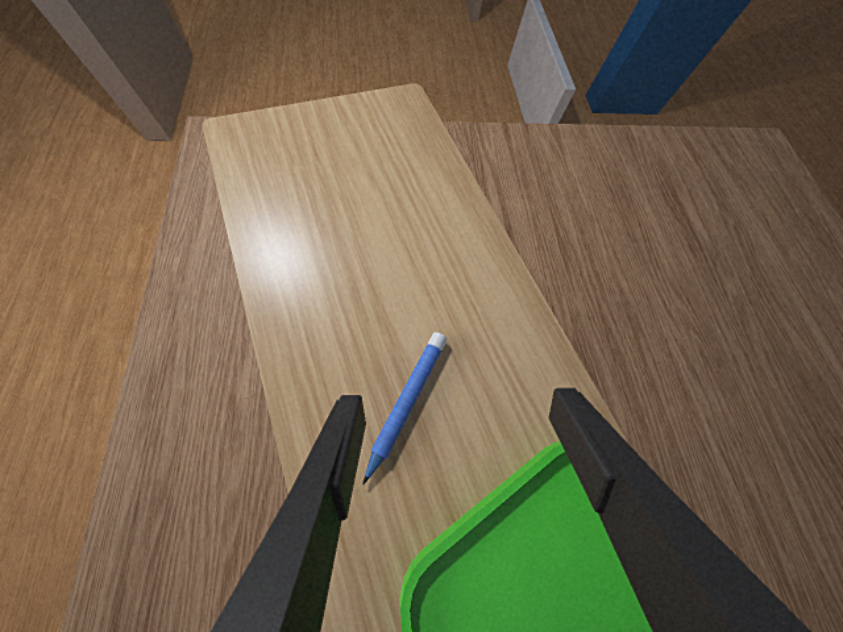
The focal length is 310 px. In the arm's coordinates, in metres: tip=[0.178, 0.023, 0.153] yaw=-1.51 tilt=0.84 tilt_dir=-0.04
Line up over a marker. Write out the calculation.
Marker: pixel (405, 404)
Where the gripper would land if lowered straight down: (417, 424)
Error right in the image ≈ -0.012 m
Error up in the image ≈ 0.016 m
Image right, in the arm's axes = (cos(yaw), sin(yaw)) = (cos(-1.51), sin(-1.51)) = (0.061, -0.998)
Image up, in the arm's axes = (-sin(yaw), cos(yaw)) = (0.998, 0.061)
Move = error right × image right + error up × image up = -0.012 × (0.061, -0.998) + 0.016 × (0.998, 0.061) = (0.015, 0.013) m
New position = tip + move = (0.178, 0.023) + (0.015, 0.013) = (0.193, 0.036) m
Distance to move = √(0.015² + 0.013²) = 0.01985 m
Lined up before moving (within 0.02 m)? 0.01985 < 0.02, so yes
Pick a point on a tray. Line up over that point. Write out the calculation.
Tray: pixel (523, 562)
Where the gripper would land if lowered straight down: (417, 424)
Error right in the image ≈ 0.080 m
Error up in the image ≈ -0.102 m
Image right, in the arm's axes = (cos(yaw), sin(yaw)) = (cos(-1.51), sin(-1.51)) = (0.061, -0.998)
Image up, in the arm's axes = (-sin(yaw), cos(yaw)) = (0.998, 0.061)
Move = error right × image right + error up × image up = 0.080 × (0.061, -0.998) + (-0.102) × (0.998, 0.061) = (-0.097, -0.086) m
New position = tip + move = (0.178, 0.023) + (-0.097, -0.086) = (0.081, -0.063) m
Distance to move = √((-0.097)² + (-0.086)²) = 0.130 m
Lined up before moving (within 0.02 m)? 0.130 ≥ 0.02, so no
